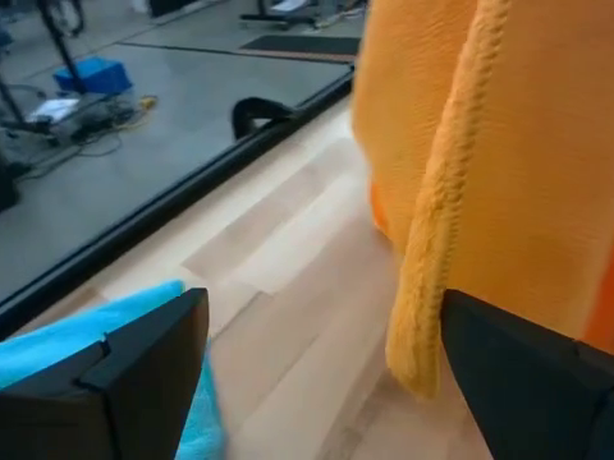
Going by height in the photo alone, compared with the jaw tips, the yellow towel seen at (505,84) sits higher.
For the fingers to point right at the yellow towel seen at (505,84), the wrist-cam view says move up.
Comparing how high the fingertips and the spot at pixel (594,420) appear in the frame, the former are higher.
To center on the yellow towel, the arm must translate right.
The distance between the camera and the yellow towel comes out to 10.6 centimeters.
